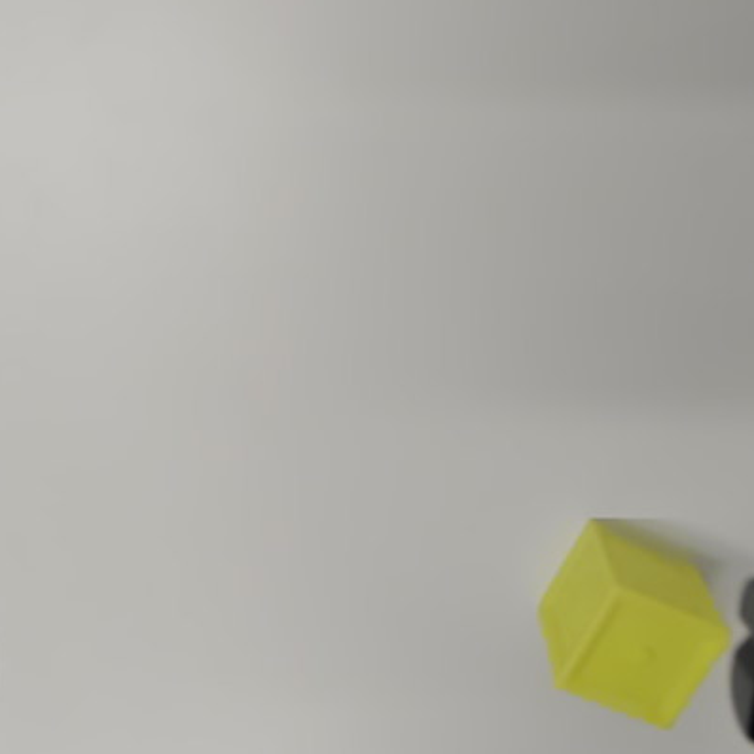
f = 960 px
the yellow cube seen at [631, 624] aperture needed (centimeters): 7.4
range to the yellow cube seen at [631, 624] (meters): 0.392
